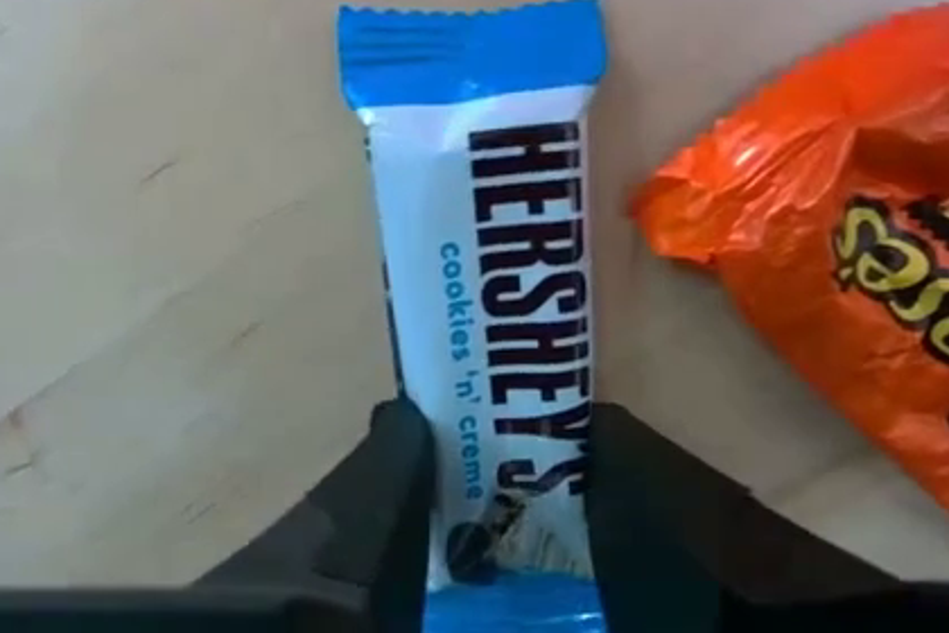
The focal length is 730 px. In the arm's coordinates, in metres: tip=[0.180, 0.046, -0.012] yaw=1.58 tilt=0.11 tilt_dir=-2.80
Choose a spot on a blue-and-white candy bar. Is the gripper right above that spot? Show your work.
Blue-and-white candy bar: at (486, 279)
Going straight down, the gripper lands at: (503, 435)
Gap right in the image ~ -0.004 m
Gap up in the image ~ 0.027 m
Image right, in the arm's axes = (cos(yaw), sin(yaw)) = (cos(1.58), sin(1.58)) = (-0.009, 1.000)
Image up, in the arm's axes = (-sin(yaw), cos(yaw)) = (-1.000, -0.009)
Move = gap right * image right + gap up * image up = -0.004 * (-0.009, 1.000) + 0.027 * (-1.000, -0.009) = (-0.027, -0.004) m
Target = tip + move = (0.180, 0.046) + (-0.027, -0.004) = (0.153, 0.042) m
Length of the move = sqrt((-0.027)**2 + (-0.004)**2) = 0.027 m
Lined up (within 0.02 m)? 0.027 >= 0.02, so no
